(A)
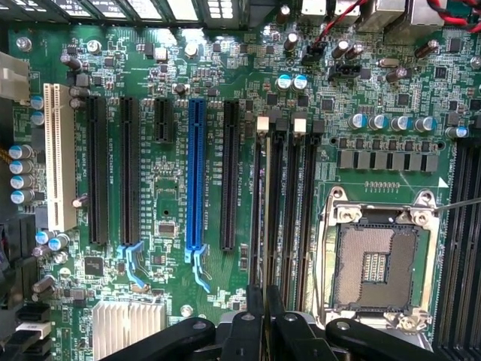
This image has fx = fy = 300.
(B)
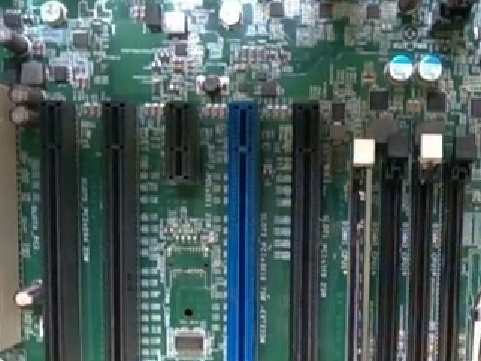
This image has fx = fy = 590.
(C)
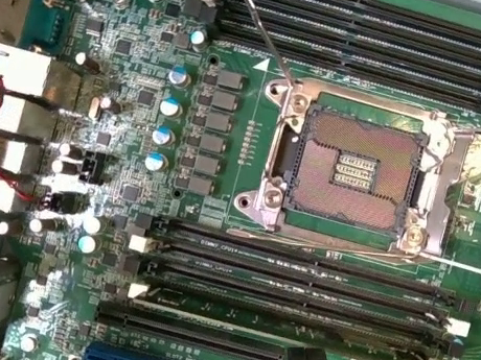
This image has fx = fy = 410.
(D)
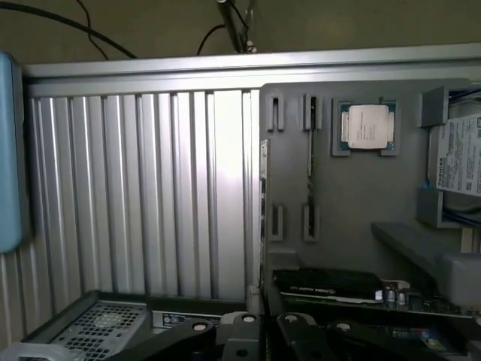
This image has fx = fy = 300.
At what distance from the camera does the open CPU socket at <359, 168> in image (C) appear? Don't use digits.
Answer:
twenty centimetres
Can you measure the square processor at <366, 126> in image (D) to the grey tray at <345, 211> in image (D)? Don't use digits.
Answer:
nine centimetres
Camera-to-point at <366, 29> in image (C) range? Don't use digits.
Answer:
twenty centimetres
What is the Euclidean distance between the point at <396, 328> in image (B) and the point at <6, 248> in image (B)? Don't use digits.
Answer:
thirteen centimetres
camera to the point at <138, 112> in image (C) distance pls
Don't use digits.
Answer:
twenty-one centimetres
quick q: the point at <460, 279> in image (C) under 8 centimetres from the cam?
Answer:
no
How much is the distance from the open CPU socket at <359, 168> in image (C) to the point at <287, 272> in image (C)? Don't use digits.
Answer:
six centimetres
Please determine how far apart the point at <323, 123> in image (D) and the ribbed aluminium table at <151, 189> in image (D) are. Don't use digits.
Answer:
twenty centimetres
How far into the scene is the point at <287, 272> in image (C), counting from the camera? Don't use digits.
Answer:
nineteen centimetres
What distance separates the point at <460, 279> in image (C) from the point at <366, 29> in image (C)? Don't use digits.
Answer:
thirteen centimetres
